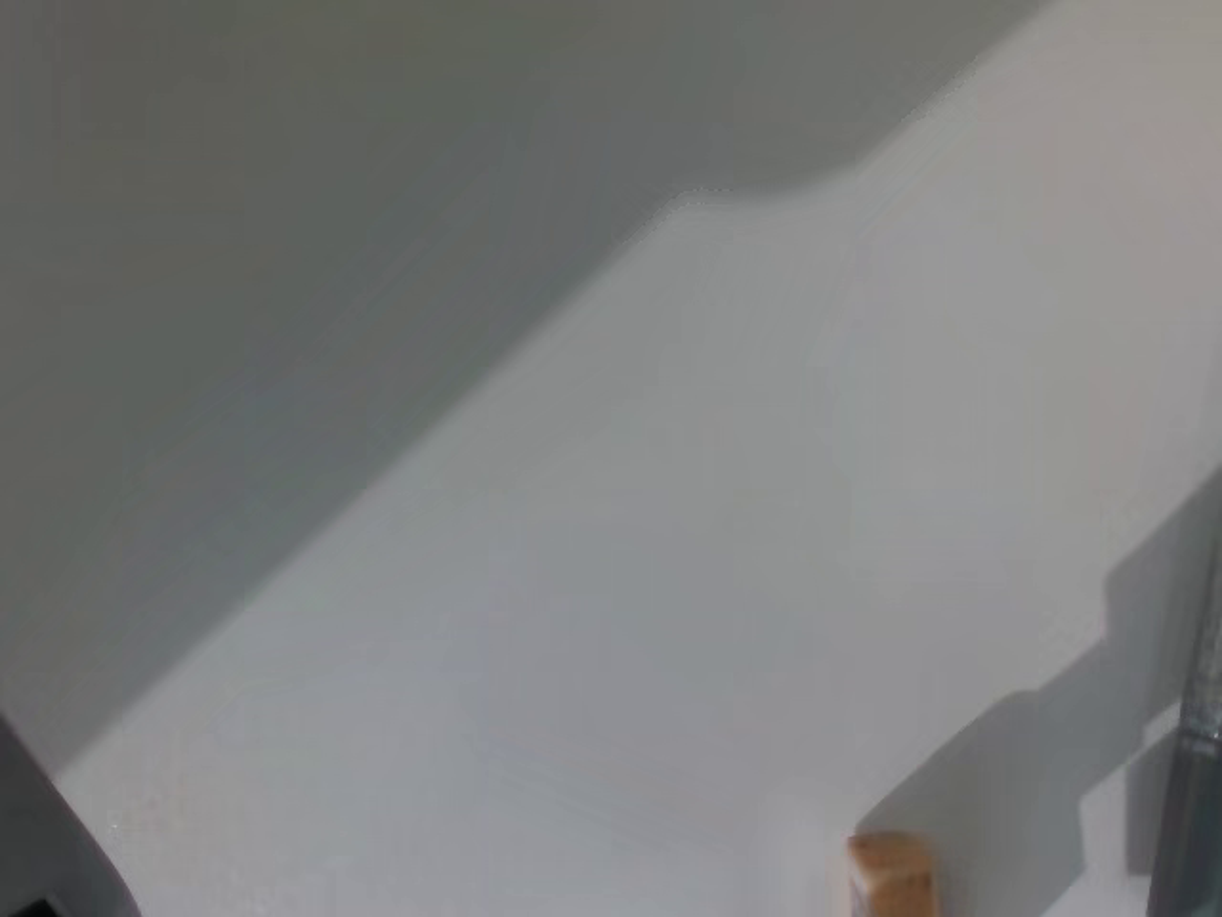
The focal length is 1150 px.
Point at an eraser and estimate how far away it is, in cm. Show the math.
Location: (894, 875)
Endpoints: (846, 874), (934, 874)
Size in the image = 934 - 846 = 88 px
Actual size ≈ 1.5 cm
Distance from the camera = focal length * actual size / size in the image = 1150 * 1.5 / 88 = 19.6 cm
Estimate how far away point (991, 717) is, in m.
0.21
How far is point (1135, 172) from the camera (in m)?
0.21
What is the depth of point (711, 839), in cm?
21.1
